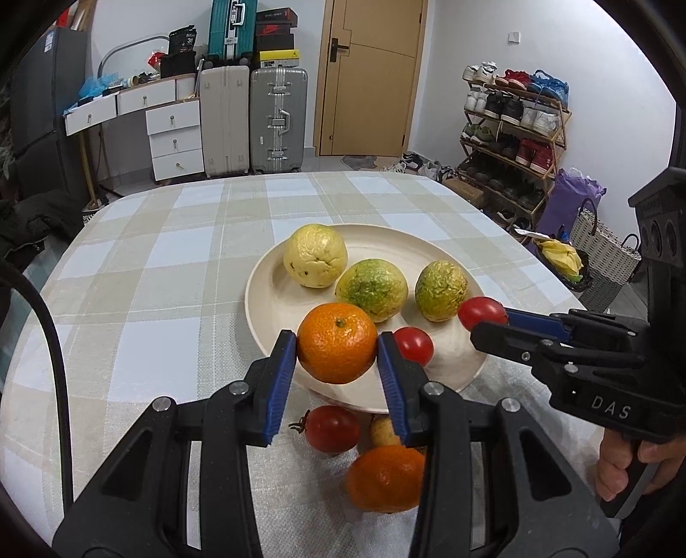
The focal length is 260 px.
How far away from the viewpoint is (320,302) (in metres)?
0.21

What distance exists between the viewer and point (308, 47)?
149.0 cm

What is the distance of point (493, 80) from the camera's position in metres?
1.05

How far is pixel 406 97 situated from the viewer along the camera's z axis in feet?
6.62

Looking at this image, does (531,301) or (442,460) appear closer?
(442,460)

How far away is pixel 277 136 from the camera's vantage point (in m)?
1.44

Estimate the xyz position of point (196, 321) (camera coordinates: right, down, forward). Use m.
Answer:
(-0.112, 0.042, 0.188)

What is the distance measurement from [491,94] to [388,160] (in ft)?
4.06

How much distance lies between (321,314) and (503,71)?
188.6 centimetres

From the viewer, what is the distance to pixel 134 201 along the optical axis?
35.0 centimetres

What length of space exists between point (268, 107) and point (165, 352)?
1563 millimetres

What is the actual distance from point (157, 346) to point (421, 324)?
21.3cm

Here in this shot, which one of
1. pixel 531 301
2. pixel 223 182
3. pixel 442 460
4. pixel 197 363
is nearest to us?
pixel 442 460

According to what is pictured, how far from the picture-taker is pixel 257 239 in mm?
286

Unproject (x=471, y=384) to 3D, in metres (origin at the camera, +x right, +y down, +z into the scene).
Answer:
(0.101, 0.086, 0.165)

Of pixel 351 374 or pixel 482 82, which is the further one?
pixel 482 82

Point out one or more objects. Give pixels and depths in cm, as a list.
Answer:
- round orange mandarin [337, 341]: 11.2 cm

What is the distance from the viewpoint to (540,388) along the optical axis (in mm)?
156
